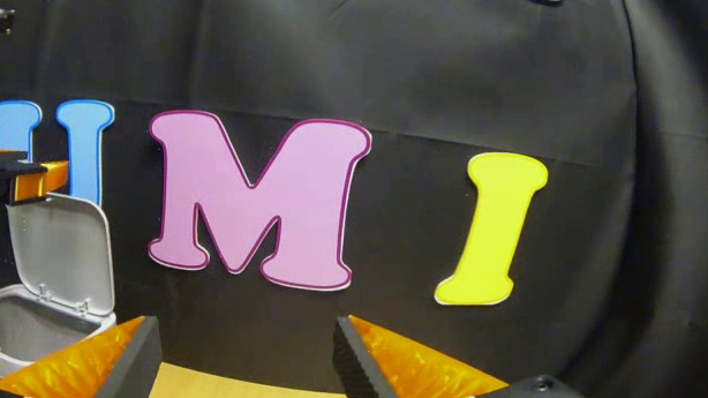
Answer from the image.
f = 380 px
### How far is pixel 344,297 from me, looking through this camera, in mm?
About 543 millimetres.

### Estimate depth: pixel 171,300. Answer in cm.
About 52.9 centimetres.

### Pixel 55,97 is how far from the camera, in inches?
About 17.0 inches.

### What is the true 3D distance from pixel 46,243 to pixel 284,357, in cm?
About 43.3 centimetres.

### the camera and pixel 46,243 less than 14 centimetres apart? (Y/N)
N.

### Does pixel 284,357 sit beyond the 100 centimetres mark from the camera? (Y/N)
N.

